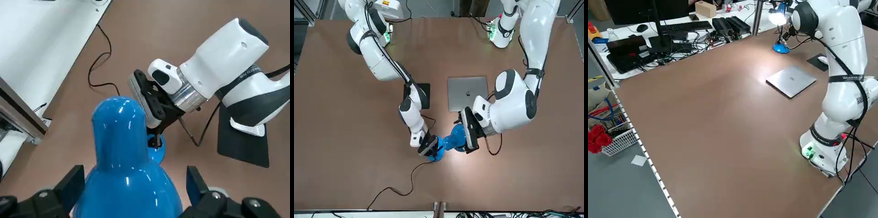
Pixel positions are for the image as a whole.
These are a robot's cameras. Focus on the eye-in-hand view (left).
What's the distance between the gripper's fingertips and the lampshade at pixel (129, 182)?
0.6 inches.
